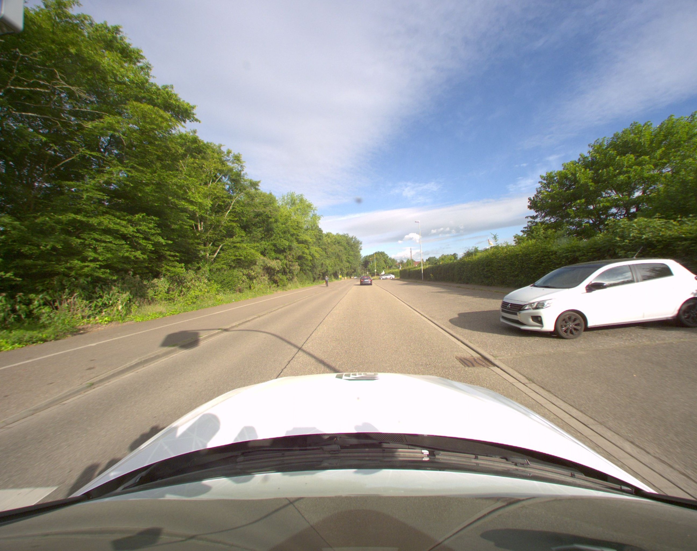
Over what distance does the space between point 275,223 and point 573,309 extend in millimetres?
30998

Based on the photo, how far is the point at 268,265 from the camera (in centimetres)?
2710

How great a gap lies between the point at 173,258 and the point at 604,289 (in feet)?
58.7

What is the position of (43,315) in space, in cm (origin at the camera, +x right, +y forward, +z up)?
(-1068, 899, -143)

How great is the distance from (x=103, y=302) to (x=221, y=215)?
10.8 m

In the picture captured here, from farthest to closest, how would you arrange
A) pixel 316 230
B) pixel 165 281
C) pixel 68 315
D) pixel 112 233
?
1. pixel 316 230
2. pixel 165 281
3. pixel 112 233
4. pixel 68 315

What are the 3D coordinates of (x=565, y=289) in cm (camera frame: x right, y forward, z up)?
(448, 549, -33)

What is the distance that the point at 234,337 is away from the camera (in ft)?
23.6

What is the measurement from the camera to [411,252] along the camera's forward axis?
2820 inches

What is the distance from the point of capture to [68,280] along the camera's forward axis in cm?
889

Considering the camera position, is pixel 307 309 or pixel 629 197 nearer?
pixel 307 309

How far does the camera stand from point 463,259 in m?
23.4

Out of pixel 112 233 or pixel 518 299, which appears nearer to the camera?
pixel 518 299

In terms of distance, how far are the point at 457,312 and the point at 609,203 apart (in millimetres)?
13644

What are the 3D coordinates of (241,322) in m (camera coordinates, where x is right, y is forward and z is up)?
(-4.15, 9.63, -1.78)

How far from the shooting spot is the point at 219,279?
1934 centimetres

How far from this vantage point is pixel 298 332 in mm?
7121

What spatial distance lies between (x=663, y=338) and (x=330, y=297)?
16.2 m

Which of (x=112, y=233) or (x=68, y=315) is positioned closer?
(x=68, y=315)

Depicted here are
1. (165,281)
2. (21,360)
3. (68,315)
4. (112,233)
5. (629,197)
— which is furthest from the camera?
(629,197)

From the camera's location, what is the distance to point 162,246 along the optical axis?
552 inches

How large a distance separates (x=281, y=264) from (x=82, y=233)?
68.5 ft

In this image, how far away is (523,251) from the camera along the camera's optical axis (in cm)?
1451
